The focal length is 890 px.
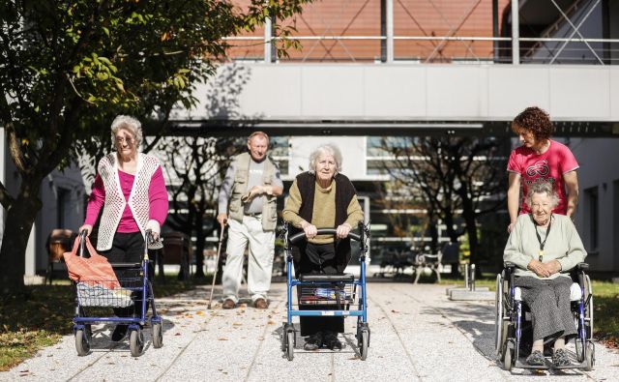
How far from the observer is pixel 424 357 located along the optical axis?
6.35m

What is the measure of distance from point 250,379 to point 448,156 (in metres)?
21.5

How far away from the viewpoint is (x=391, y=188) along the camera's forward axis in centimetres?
3838

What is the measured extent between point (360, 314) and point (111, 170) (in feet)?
7.04

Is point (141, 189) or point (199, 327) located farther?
point (199, 327)

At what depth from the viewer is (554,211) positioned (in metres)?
6.40

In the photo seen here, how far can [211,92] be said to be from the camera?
16766mm

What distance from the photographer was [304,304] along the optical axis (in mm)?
6469

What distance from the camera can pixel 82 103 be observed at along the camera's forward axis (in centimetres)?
1049

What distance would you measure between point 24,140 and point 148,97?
2.87 m

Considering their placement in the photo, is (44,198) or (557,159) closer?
(557,159)

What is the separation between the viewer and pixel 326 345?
22.1ft

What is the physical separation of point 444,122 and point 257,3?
6732 millimetres

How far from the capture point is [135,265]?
20.6 feet

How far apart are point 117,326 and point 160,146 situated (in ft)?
51.2

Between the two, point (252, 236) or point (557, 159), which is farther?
point (252, 236)

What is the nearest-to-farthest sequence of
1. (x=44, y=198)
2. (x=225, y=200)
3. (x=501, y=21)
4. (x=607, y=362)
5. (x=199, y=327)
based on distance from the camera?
1. (x=607, y=362)
2. (x=199, y=327)
3. (x=225, y=200)
4. (x=44, y=198)
5. (x=501, y=21)

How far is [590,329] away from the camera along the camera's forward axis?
572cm

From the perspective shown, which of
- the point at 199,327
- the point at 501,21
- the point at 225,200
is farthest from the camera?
the point at 501,21

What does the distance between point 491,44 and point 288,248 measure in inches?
784

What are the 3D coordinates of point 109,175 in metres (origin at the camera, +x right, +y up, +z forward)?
(-1.49, 0.12, 6.67)

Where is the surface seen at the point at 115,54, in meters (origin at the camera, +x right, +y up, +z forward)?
(-2.26, 1.59, 10.42)

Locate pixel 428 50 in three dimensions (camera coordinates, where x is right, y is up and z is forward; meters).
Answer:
(3.51, 4.12, 26.23)
